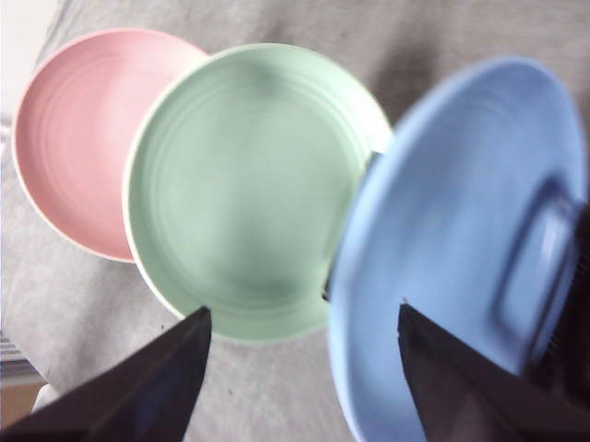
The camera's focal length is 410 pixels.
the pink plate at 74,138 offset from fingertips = left: 0.199 m / up: 0.007 m / forward: 0.261 m
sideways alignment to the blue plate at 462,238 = right: 0.084 m
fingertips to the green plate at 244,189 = 0.183 m
